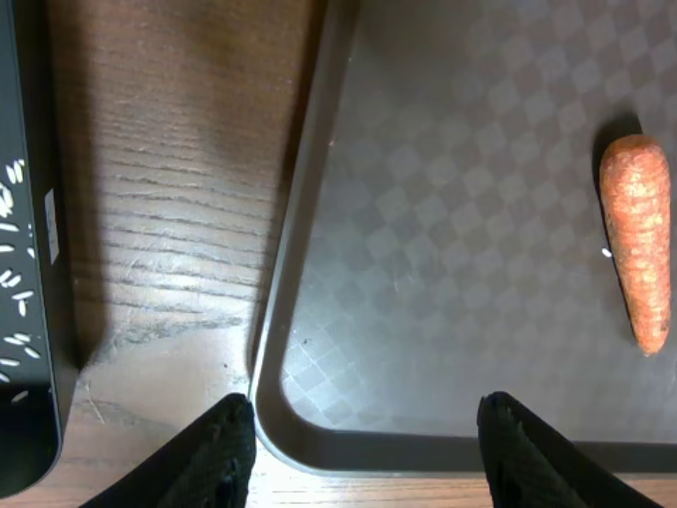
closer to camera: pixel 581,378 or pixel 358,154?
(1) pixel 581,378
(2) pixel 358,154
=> 2
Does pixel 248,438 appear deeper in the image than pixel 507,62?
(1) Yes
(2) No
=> 2
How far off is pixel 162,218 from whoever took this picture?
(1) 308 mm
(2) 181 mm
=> 2
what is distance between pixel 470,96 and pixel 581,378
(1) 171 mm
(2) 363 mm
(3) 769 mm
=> 1
